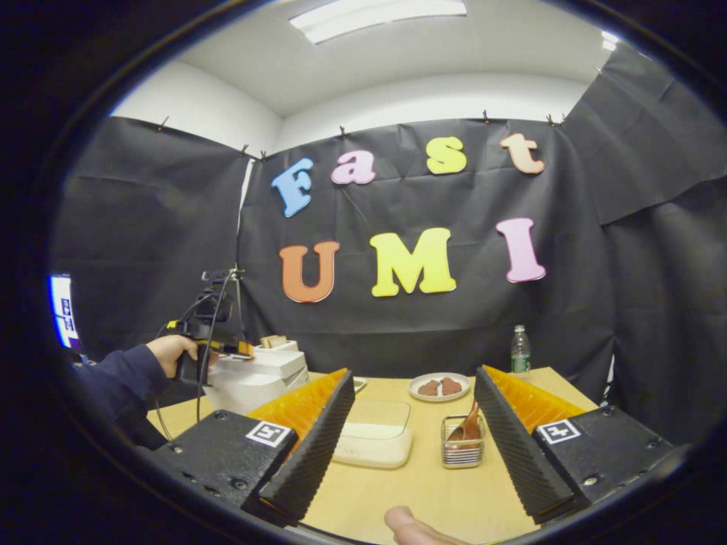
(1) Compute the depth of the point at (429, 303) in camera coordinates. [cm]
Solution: 95.0 cm
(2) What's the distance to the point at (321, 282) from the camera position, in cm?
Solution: 110.0 cm
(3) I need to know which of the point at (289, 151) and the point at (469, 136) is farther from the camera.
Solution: The point at (289, 151)
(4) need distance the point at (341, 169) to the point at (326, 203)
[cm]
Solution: 24.0 cm
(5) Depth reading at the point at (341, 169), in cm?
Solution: 121.8 cm
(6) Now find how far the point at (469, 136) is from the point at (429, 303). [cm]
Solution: 109.8 cm
